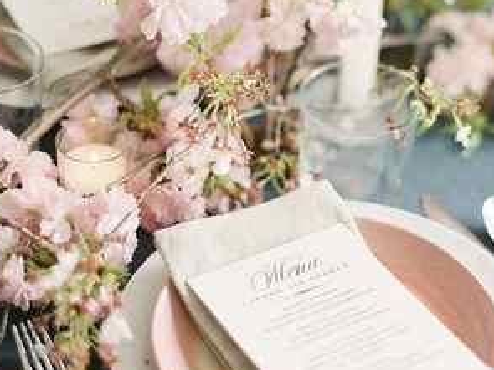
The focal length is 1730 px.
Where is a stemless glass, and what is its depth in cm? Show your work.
Location: (355, 136)
Endpoints: (322, 66), (391, 203)
Size in pixels = sqrt((391 - 322)**2 + (203 - 66)**2) = 153 px
Actual size ~ 11.4 cm
Distance from the camera = focal length * actual size / size in pixels = 1730 * 11.4 / 153 = 128.9 cm
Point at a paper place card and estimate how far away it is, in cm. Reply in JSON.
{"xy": [340, 339], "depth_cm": 107.4}
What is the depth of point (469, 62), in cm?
139.5
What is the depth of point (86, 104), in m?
1.250
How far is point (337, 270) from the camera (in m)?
1.131
